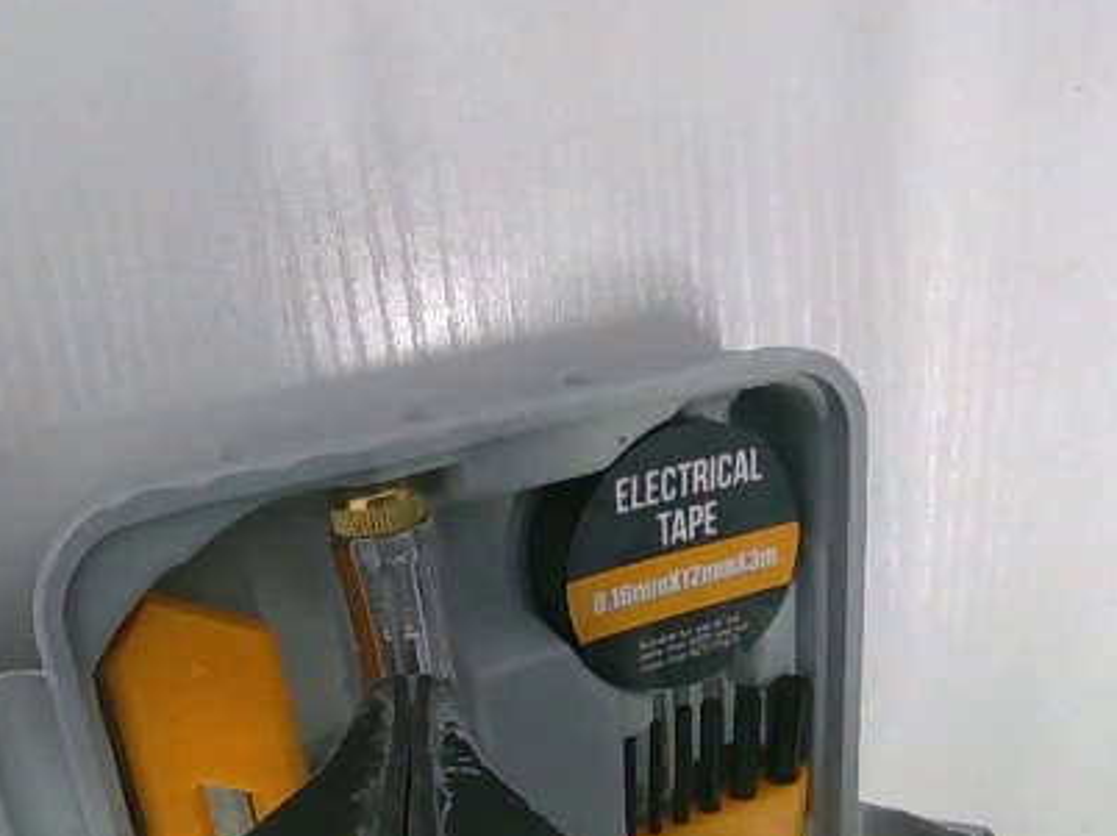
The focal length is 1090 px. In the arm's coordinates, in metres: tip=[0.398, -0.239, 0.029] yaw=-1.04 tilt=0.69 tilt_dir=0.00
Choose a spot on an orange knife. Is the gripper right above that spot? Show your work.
Orange knife: at (193, 706)
Going straight down, the gripper lands at: (364, 659)
Offset right in the picture: about -0.027 m
Offset up in the picture: about -0.003 m
Picture right, in the arm's axes = (cos(yaw), sin(yaw)) = (cos(-1.04), sin(-1.04)) = (0.506, -0.862)
Picture up, in the arm's axes = (-sin(yaw), cos(yaw)) = (0.862, 0.506)
Move = offset right * picture right + offset up * picture up = -0.027 * (0.506, -0.862) + (-0.003) * (0.862, 0.506) = (-0.016, 0.022) m
Goal = tip + move = (0.398, -0.239) + (-0.016, 0.022) = (0.382, -0.217) m
Length of the move = sqrt((-0.016)^2 + 0.022^2) = 0.027 m
Lined up (within 0.02 m)? 0.027 >= 0.02, so no
